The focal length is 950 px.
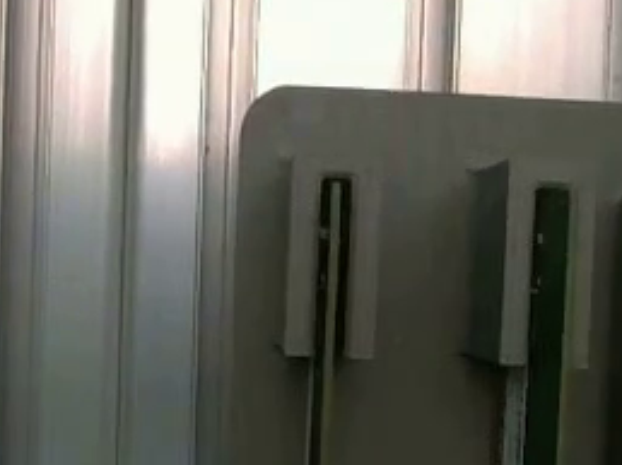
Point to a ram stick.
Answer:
(326, 413)

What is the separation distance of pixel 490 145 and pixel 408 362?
44mm

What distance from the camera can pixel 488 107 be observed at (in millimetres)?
185

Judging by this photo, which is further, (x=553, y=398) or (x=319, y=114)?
(x=319, y=114)

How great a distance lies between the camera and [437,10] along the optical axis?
0.636ft

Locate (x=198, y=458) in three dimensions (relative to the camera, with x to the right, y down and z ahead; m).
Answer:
(-0.022, 0.045, 0.184)

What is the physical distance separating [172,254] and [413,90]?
0.058 metres

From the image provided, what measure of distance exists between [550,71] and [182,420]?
0.331 ft

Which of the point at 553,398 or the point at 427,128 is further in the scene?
the point at 427,128

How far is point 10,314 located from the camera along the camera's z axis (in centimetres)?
18.5

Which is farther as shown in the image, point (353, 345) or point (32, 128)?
point (32, 128)

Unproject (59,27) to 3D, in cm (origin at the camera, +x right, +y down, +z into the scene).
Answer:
(-5.0, -4.0, 18.8)

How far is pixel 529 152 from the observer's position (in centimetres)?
18.4

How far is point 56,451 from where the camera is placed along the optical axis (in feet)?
0.600

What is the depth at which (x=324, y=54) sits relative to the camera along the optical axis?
0.191 m

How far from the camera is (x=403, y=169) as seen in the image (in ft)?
0.599

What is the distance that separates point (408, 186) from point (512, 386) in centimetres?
4.2

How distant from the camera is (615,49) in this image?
0.643 feet
